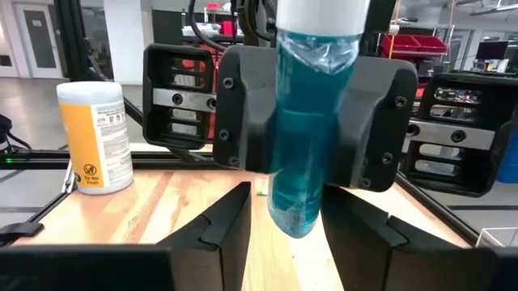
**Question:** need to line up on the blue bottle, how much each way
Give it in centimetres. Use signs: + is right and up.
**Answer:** 0.7, 6.2

